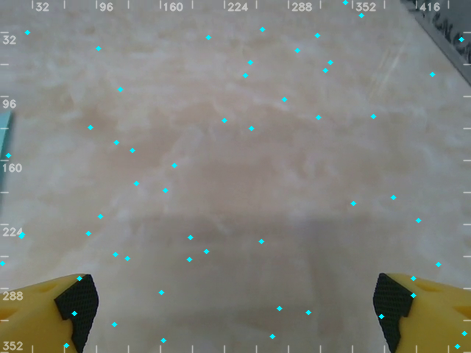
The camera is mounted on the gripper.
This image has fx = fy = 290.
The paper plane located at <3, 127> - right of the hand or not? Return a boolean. False
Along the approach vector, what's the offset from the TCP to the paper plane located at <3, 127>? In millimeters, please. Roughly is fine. 153
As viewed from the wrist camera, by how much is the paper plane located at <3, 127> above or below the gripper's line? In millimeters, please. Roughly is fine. up: 11
